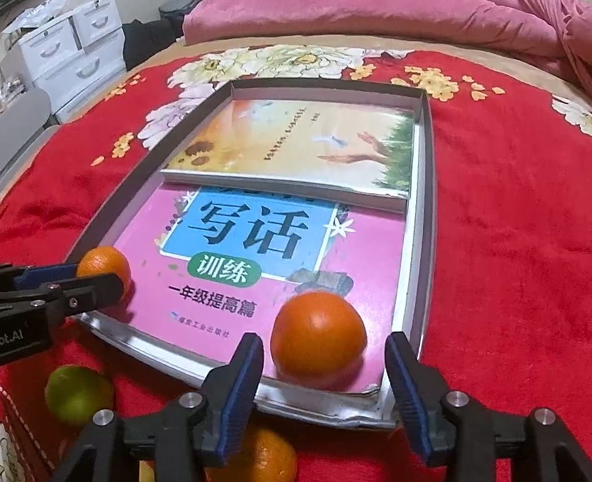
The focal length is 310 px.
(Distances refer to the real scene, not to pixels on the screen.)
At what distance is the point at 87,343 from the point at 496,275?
26.8 centimetres

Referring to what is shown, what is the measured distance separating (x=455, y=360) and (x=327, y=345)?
7.6 cm

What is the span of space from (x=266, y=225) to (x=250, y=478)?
0.152 metres

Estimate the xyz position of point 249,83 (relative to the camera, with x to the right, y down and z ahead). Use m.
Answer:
(-0.058, -0.186, 0.327)

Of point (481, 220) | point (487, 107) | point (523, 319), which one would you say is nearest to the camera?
point (523, 319)

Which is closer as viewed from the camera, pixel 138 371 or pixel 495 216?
pixel 138 371

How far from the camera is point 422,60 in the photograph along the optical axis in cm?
35.6

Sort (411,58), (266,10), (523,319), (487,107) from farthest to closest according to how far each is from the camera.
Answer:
(266,10) → (411,58) → (487,107) → (523,319)

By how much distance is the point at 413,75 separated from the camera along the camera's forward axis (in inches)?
13.11

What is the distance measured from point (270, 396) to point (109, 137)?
377 mm

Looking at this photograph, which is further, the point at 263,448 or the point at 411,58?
the point at 411,58

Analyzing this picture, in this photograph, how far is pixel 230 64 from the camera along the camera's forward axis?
41.7 centimetres

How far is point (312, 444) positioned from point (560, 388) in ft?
0.450

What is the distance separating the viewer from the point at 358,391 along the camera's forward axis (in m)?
0.129

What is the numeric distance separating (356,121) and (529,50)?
1.832ft

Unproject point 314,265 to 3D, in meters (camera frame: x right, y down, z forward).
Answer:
(0.011, 0.015, 0.181)

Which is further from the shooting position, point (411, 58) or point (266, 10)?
point (266, 10)

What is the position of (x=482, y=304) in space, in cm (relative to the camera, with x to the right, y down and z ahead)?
(10.3, 3.4, 14.6)

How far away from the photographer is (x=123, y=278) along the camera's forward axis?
0.554 ft

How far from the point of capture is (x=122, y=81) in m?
0.565

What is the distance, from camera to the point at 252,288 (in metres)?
0.176

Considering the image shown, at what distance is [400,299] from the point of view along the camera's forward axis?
15.9cm

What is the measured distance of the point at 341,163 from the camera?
225 mm
